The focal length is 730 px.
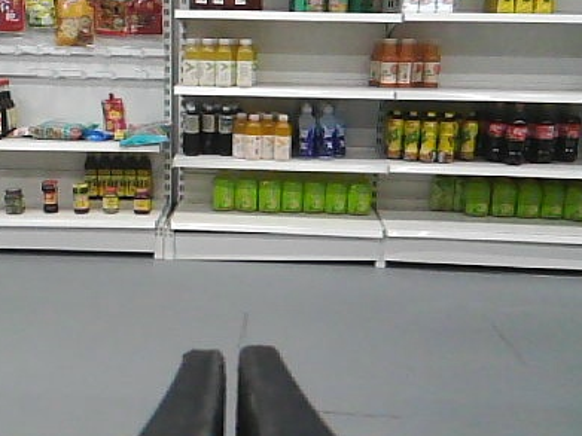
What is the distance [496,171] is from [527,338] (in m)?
0.773

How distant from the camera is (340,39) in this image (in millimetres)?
3122

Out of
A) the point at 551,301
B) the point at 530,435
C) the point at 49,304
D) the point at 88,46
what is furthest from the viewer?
the point at 88,46

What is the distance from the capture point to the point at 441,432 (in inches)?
74.64

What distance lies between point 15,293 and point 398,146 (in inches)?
63.49

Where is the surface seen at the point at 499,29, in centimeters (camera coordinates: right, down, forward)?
(84.5, -77.6, 312.6)

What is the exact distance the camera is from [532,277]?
3.038 m

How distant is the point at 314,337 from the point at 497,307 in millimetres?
738

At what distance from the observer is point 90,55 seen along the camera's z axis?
10.208 ft

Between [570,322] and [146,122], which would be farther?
[146,122]

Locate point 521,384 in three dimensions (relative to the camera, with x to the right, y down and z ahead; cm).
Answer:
(64.9, 47.5, 217.4)

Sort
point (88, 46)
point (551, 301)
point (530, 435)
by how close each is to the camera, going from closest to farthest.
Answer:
point (530, 435), point (551, 301), point (88, 46)

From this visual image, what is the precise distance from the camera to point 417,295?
278.2cm

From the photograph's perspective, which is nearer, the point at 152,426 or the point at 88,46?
the point at 152,426

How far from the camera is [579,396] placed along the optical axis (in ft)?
6.979

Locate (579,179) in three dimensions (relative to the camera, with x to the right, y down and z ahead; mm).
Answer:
(1167, -158, 3143)

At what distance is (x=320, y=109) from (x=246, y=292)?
86.4 centimetres

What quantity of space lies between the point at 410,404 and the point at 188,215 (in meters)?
1.411

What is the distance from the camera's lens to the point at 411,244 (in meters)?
3.002

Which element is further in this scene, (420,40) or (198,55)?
(420,40)

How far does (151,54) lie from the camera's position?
311.7cm

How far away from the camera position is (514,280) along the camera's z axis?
2.991 m

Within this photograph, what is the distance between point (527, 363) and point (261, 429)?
235.7 cm
